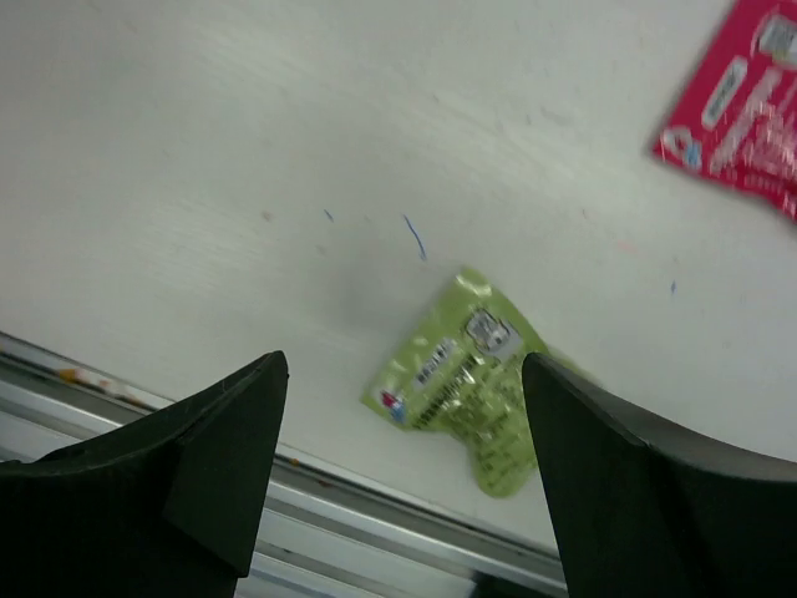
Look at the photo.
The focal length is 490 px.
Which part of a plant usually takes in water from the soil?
The roots

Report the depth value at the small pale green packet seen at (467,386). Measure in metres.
0.260 metres

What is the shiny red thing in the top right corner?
A red packet

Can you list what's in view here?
There is a green packet, a red packet, a white surface with small coloured marks, metal rails along the edge and two black gripper fingers.

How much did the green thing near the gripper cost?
I can't tell its price from the photo.

